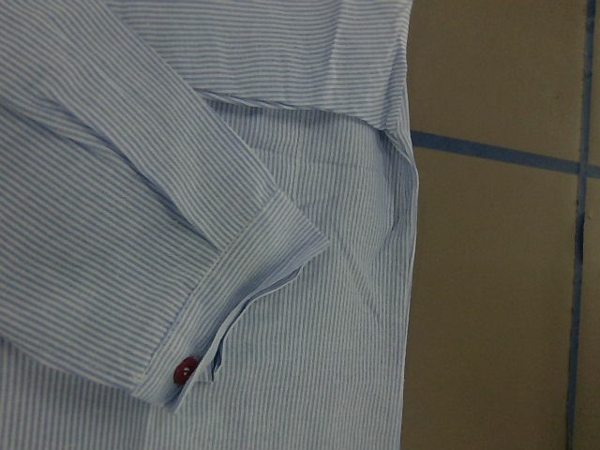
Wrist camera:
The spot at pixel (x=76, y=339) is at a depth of 177 millimetres.
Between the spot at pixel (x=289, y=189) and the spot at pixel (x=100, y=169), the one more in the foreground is the spot at pixel (x=100, y=169).
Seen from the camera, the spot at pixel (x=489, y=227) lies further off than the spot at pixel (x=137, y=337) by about 120 millimetres.
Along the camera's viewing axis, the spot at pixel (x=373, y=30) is 251 millimetres out.
